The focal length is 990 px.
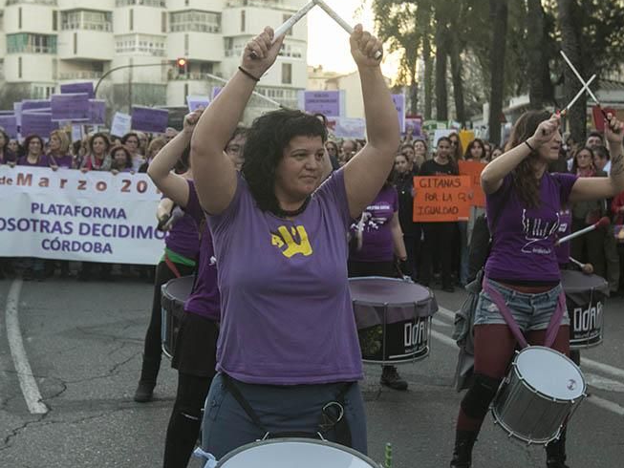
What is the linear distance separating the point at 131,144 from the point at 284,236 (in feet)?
36.0

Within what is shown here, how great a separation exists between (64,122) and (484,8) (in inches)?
597

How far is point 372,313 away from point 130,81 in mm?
75841

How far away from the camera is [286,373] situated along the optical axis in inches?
120

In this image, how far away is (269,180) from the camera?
3.12 m

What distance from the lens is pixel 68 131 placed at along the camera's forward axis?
69.3 ft

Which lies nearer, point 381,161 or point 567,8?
point 381,161

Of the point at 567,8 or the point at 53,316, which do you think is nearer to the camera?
the point at 53,316

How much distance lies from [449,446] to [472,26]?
86.2 feet

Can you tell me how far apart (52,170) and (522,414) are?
943cm

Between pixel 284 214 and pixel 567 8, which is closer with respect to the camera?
pixel 284 214

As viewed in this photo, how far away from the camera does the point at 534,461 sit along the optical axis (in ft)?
18.3

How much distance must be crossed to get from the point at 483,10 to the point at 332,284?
91.6 feet

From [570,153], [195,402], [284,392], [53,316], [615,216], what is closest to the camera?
[284,392]

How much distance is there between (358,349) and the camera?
10.6 ft

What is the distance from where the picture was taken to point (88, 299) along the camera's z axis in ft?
36.0

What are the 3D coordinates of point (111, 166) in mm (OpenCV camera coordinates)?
(-2681, -901, 13094)

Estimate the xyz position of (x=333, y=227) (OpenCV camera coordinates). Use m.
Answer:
(0.07, -0.02, 3.17)

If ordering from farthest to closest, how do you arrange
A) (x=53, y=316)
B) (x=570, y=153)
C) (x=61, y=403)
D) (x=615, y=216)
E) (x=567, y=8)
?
1. (x=567, y=8)
2. (x=570, y=153)
3. (x=615, y=216)
4. (x=53, y=316)
5. (x=61, y=403)

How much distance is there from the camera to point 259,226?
3.07 metres

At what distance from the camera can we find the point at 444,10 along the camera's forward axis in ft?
96.0

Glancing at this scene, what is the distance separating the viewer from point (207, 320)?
15.1 feet

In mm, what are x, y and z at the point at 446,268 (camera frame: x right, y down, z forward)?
(1737, 450, 12785)
